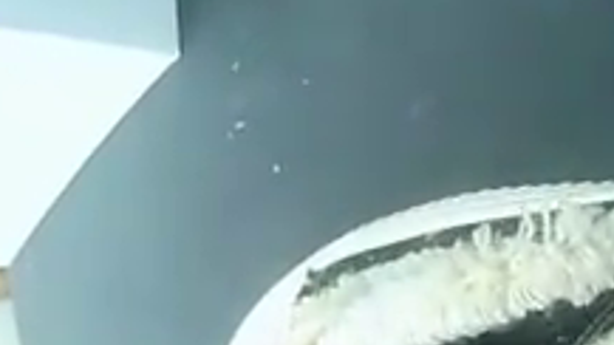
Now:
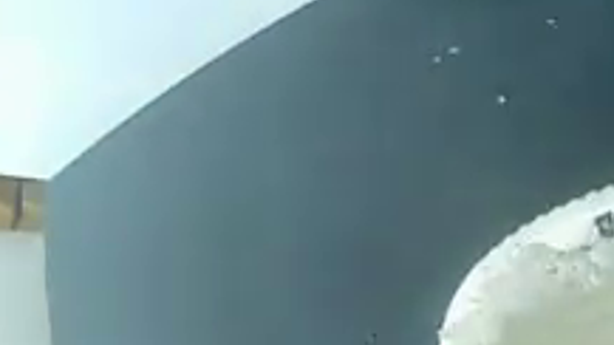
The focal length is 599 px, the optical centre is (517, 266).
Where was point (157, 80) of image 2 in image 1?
[58, 176]
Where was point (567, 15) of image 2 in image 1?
[327, 68]
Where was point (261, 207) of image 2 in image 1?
[145, 285]
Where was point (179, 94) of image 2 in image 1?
[79, 184]
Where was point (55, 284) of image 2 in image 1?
out of view
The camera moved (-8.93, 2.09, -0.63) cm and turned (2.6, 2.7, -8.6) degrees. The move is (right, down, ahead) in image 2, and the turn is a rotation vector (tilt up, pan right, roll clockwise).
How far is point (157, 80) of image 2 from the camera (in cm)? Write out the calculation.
In image 1: (58, 176)
Lens distortion: too large to triangulate
Estimated depth ≈ 30.2 cm
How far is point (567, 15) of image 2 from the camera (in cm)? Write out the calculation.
In image 1: (327, 68)
Lens distortion: too large to triangulate
Estimated depth ≈ 21.5 cm
